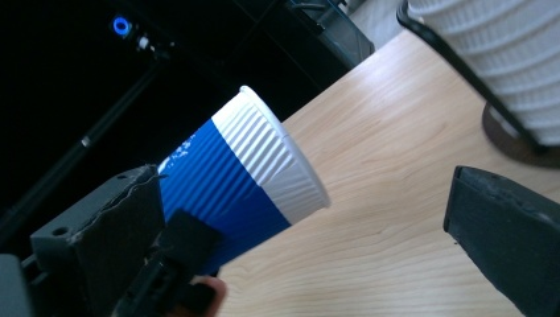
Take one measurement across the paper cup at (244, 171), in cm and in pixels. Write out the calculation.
True span ≈ 6.0 cm
Edge pixels: (185, 210), (292, 141)
Span in the image = √((292 − 185)² + (210 − 141)²) = 127 px
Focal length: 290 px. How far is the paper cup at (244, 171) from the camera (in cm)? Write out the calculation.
Distance from the camera = focal length × true span ÷ span in the image = 290 × 6.0 ÷ 127 = 13.7 cm
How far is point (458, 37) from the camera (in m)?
0.148
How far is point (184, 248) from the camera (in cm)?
12.8
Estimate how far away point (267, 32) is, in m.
1.294
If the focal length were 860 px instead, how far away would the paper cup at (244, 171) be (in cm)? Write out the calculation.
Distance from the camera = focal length × true span ÷ span in the image = 860 × 6.0 ÷ 127 = 40.6 cm
